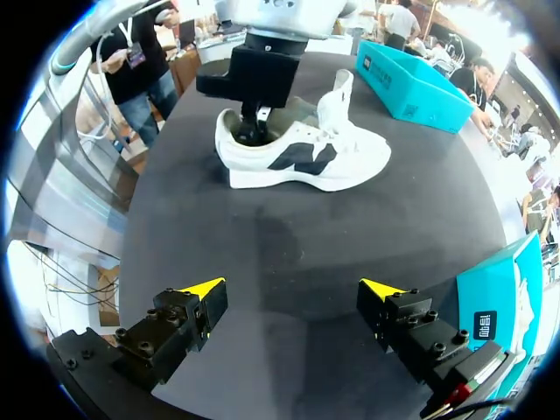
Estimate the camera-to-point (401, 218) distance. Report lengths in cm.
27.7 cm
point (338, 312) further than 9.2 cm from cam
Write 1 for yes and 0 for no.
1
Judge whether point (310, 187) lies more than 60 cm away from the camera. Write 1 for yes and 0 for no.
0
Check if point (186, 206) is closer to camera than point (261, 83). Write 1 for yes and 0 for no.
0
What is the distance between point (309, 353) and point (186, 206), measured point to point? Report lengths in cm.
30.4 cm
